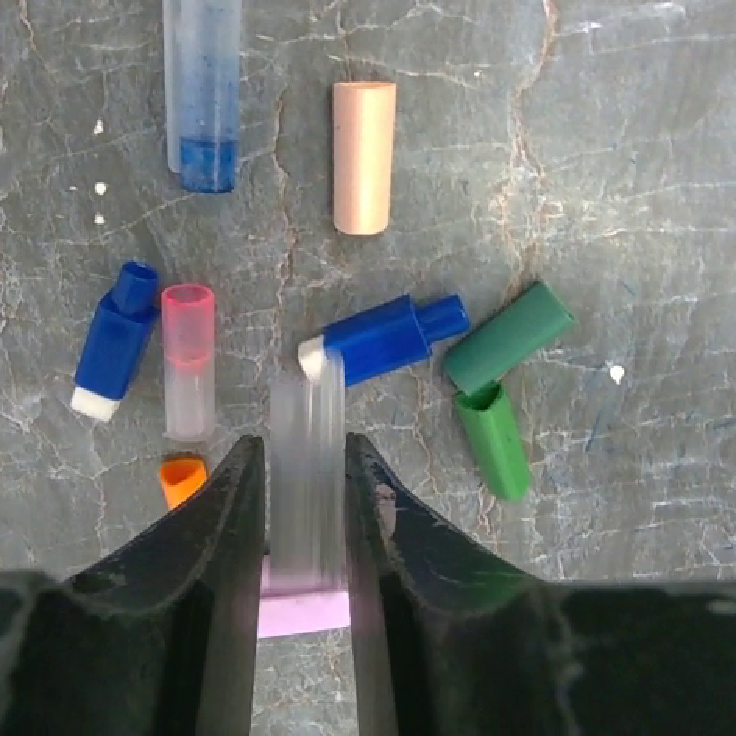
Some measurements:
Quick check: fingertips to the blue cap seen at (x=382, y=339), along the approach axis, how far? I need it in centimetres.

Roughly 2.2 centimetres.

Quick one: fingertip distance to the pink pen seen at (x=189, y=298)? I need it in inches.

The pink pen seen at (x=189, y=298) is 1.8 inches away.

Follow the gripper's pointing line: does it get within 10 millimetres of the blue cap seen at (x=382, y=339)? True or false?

false

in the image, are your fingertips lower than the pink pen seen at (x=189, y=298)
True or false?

True.

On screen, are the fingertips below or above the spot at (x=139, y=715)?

The fingertips appear above the spot at (x=139, y=715) in the picture.

